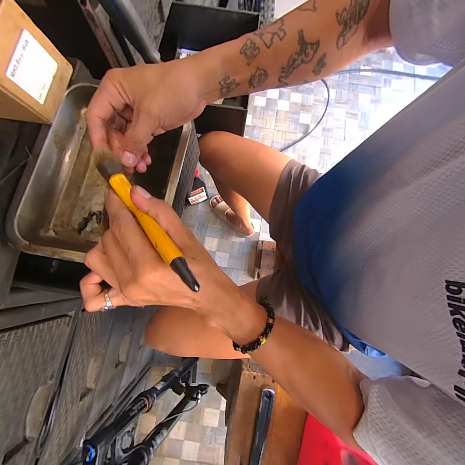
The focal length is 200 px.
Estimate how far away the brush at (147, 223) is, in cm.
18.0
